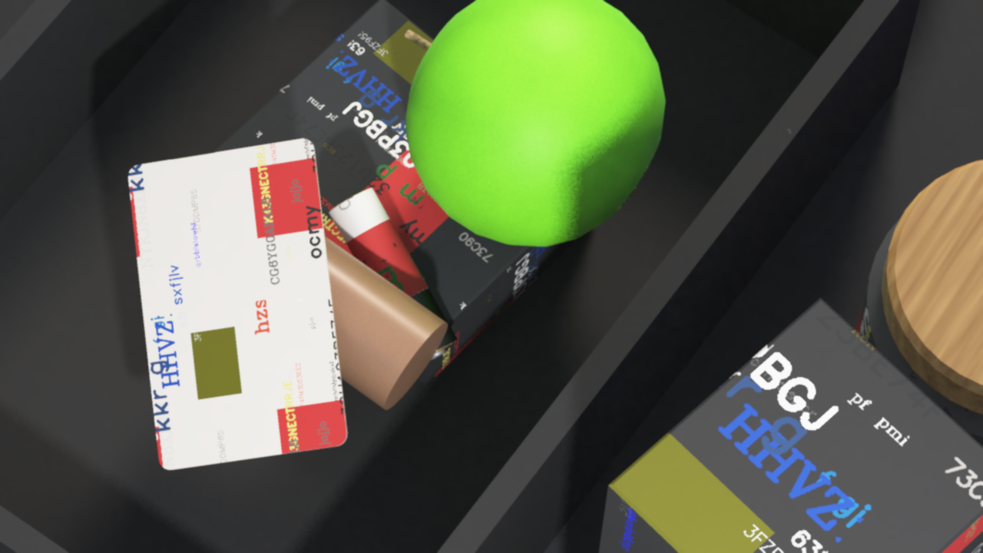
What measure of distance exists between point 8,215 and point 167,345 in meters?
0.106

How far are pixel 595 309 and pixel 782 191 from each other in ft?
0.224

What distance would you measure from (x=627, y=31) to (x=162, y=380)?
0.162 m

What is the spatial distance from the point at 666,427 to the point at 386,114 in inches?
4.87

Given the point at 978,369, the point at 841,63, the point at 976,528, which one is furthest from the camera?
the point at 841,63

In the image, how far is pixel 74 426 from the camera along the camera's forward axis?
1.127 metres

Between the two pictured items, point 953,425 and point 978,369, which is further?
point 978,369

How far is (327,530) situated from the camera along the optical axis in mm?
1115

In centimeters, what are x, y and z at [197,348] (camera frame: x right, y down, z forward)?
(-8.1, 2.0, 107.3)

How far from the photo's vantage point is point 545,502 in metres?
1.080

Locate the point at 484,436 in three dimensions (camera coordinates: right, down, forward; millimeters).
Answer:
(-2, 47, 1130)

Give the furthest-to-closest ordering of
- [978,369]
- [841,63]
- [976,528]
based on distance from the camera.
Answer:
[841,63]
[978,369]
[976,528]

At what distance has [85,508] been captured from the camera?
1116 mm

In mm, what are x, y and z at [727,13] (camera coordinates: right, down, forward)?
(73, -81, 1195)

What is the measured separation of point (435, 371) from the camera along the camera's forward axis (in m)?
1.133

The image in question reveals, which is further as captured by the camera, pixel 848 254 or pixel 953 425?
pixel 848 254

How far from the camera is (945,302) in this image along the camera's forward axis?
1.047 meters

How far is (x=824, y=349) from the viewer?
36.64 inches

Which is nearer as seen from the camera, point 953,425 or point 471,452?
point 953,425

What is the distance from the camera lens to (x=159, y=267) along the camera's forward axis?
1078 mm

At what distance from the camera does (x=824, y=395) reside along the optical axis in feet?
3.036

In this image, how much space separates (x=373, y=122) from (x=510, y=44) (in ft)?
0.277

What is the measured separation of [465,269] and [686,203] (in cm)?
8.3
